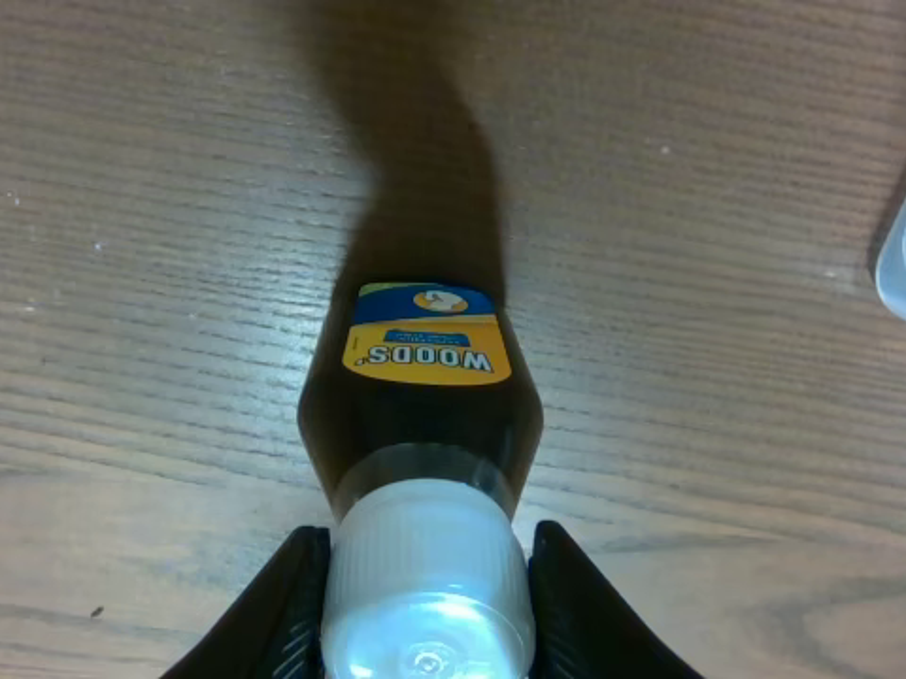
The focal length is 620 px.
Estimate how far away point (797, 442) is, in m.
0.202
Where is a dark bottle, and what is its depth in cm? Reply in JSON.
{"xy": [418, 406], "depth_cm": 10.8}
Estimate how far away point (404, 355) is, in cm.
12.2
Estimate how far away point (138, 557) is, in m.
0.217
